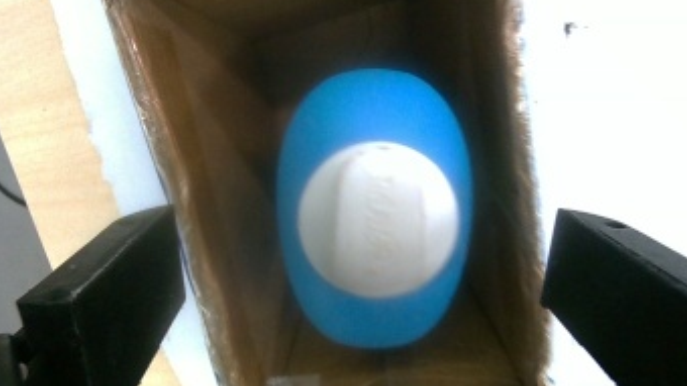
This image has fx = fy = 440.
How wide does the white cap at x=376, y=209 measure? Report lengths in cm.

3.3 cm wide.

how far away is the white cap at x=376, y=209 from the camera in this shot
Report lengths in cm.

8.5 cm or so.

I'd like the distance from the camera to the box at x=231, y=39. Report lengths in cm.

The box at x=231, y=39 sits about 20.6 cm away.

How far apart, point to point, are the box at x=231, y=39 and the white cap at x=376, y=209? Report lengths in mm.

Somewhere around 155 mm.

